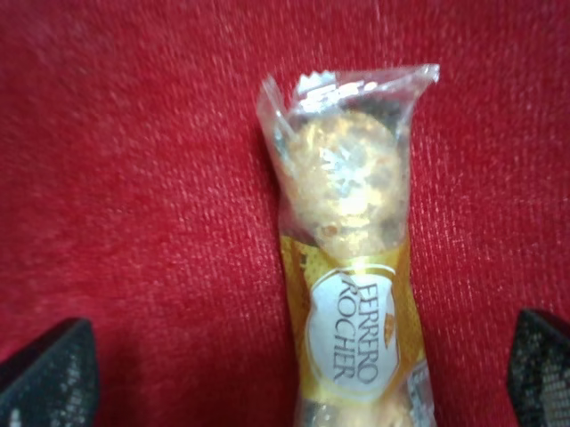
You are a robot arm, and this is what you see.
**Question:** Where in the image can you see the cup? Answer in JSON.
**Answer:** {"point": null}

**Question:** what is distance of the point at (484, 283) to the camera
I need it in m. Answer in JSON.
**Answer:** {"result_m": 0.174}

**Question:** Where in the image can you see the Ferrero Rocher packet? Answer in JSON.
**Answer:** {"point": [351, 268]}

